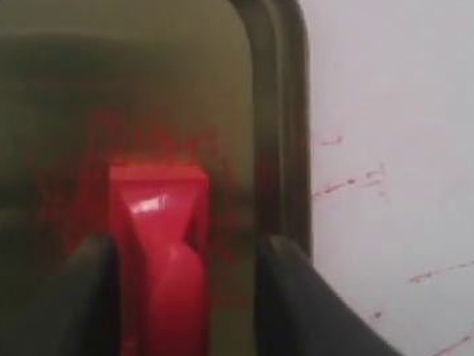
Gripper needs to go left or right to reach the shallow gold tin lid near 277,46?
right
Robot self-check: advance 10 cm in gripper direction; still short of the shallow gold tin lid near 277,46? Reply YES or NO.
NO
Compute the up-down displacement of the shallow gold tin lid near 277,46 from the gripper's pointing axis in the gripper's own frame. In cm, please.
3.7 cm up
